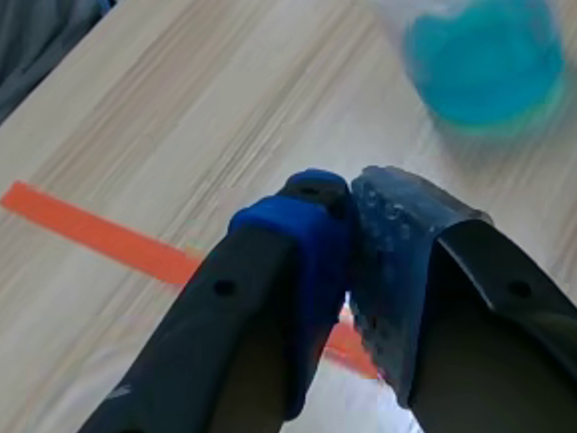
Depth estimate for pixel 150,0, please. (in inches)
23.3 inches
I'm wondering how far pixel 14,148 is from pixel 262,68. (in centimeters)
18.3 centimeters
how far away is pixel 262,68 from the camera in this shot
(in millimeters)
489 millimeters
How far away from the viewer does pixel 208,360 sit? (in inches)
3.1 inches
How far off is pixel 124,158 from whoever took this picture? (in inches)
19.1 inches
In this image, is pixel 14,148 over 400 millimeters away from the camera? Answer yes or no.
Yes
